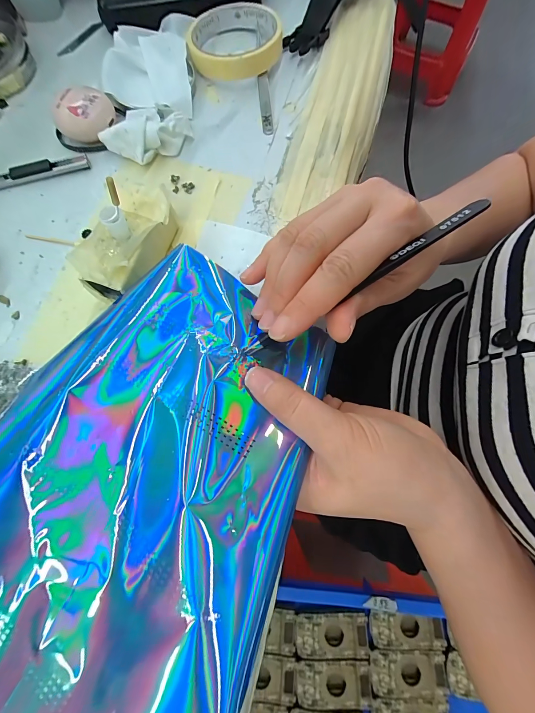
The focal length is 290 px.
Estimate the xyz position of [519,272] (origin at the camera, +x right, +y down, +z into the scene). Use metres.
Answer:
(0.157, -0.053, 0.178)

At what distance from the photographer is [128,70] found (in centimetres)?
26.6

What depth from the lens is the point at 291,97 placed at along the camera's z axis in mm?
269

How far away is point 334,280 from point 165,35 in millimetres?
332

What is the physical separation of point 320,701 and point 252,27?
0.787 m

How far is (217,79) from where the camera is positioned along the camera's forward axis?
26.8 cm

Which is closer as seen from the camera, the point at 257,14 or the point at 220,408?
the point at 220,408

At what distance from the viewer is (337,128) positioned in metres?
0.253

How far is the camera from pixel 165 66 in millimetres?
270

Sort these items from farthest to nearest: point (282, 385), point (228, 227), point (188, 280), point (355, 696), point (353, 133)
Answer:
point (355, 696)
point (353, 133)
point (228, 227)
point (188, 280)
point (282, 385)

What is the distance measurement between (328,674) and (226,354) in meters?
0.483

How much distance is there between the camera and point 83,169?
0.788 ft

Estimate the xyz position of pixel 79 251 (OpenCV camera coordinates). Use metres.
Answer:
(-0.117, -0.066, 0.178)

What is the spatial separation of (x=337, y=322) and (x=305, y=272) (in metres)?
0.029

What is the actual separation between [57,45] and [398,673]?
0.827 metres

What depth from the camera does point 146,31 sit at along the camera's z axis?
0.272m

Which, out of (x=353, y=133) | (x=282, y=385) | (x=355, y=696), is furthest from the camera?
(x=355, y=696)

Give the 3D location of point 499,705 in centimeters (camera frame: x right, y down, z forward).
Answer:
(15.0, 22.5, 18.5)

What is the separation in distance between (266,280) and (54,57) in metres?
0.346

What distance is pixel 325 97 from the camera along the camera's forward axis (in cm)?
25.9

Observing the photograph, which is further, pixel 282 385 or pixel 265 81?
pixel 265 81

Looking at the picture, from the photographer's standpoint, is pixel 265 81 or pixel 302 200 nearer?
pixel 302 200

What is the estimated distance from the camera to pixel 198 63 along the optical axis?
264 mm
